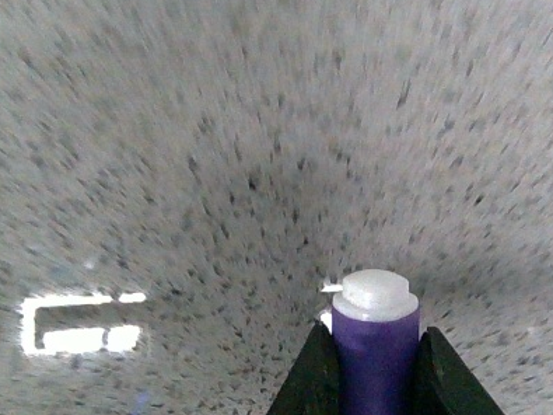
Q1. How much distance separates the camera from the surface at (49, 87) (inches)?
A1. 5

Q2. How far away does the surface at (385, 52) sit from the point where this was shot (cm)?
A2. 15

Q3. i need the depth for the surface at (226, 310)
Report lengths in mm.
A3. 143

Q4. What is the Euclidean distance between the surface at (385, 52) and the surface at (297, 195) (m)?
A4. 0.04

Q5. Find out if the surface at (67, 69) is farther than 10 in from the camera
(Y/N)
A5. N.

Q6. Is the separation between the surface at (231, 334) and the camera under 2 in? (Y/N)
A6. N.

